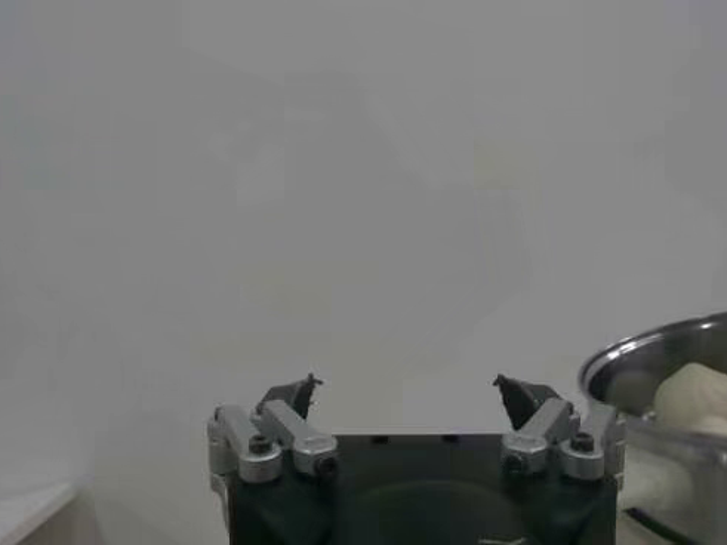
distance camera to the spot at (x=58, y=433) = 682 millimetres
viewer distance to the spot at (x=209, y=369) = 676 millimetres
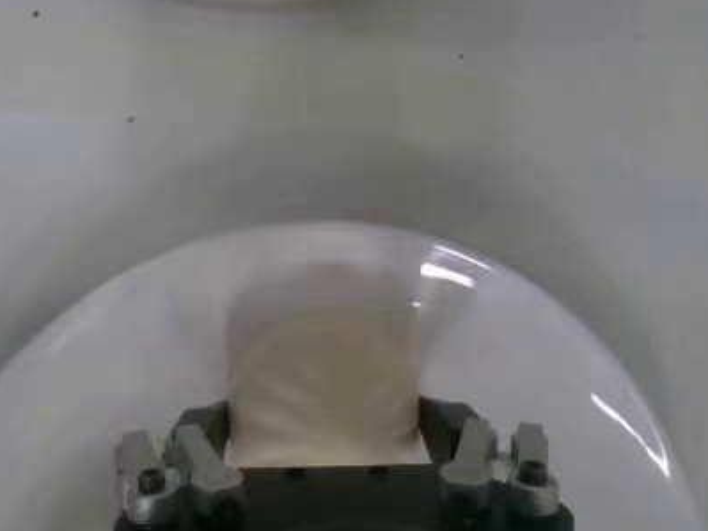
distance camera to the spot at (x=625, y=245) = 292 millimetres
viewer distance to the spot at (x=614, y=4) = 309 millimetres
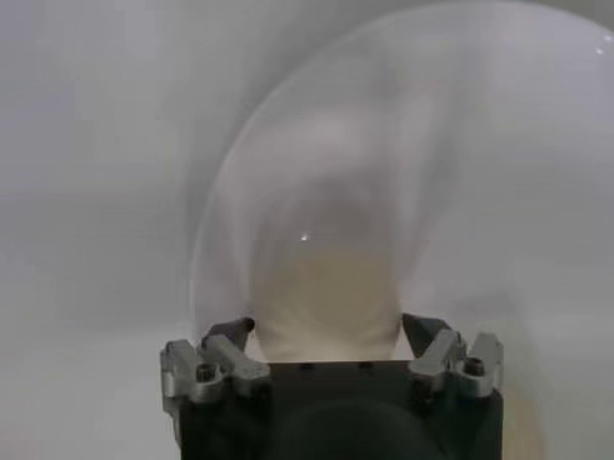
distance camera to the spot at (x=325, y=158) = 233 millimetres
viewer distance to the spot at (x=404, y=389) = 149 millimetres
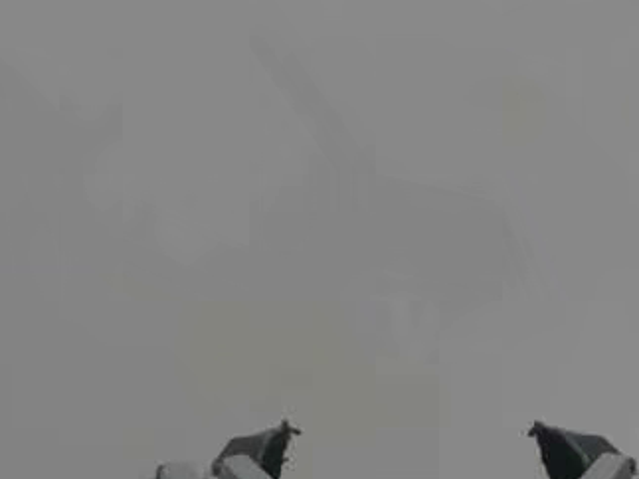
distance camera to the spot at (x=256, y=333) = 653 millimetres
viewer distance to the spot at (x=6, y=402) = 674 millimetres
